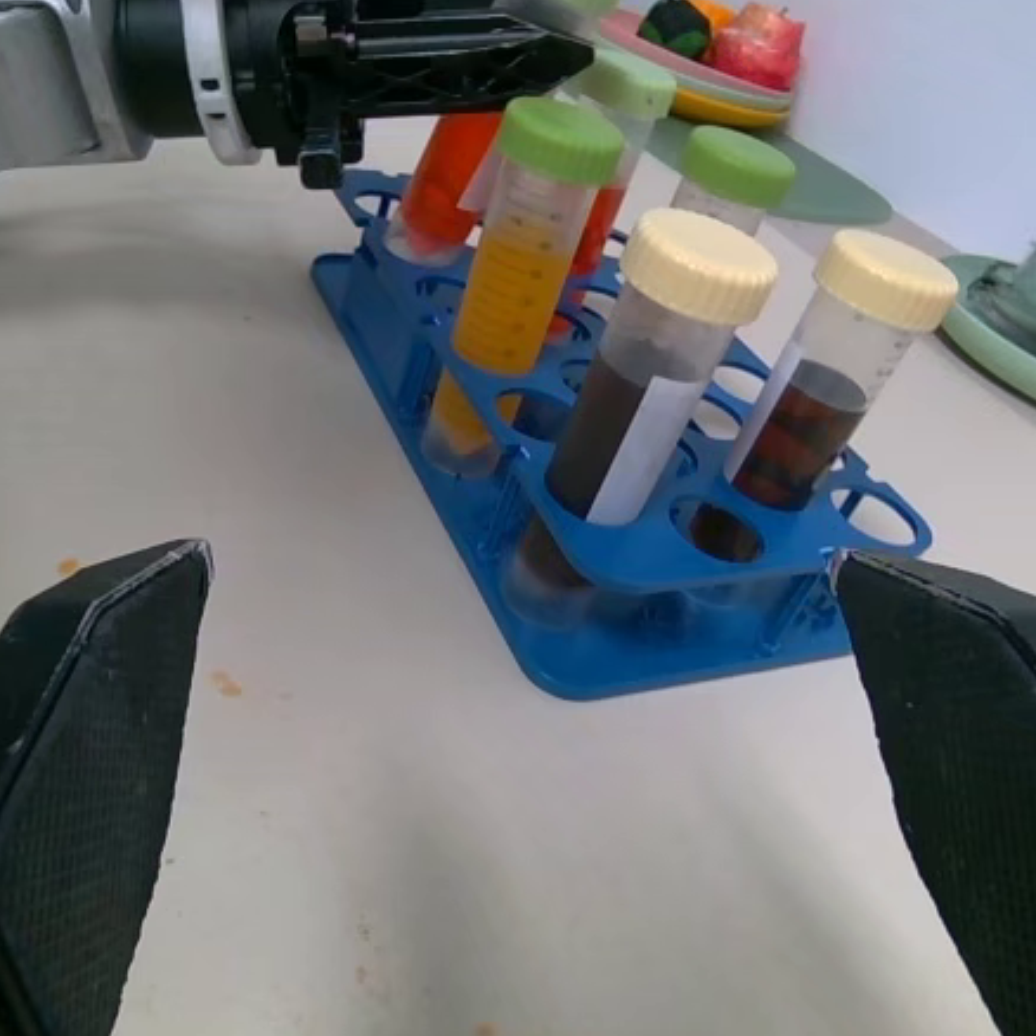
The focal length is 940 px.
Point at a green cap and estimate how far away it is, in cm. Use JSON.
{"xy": [724, 162], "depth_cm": 27.4}
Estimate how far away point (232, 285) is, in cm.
37.9
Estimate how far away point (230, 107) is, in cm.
28.6
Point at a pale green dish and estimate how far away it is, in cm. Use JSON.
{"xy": [1013, 365], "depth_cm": 50.8}
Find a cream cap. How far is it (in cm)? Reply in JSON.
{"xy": [689, 263], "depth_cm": 20.2}
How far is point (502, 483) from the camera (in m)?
0.290
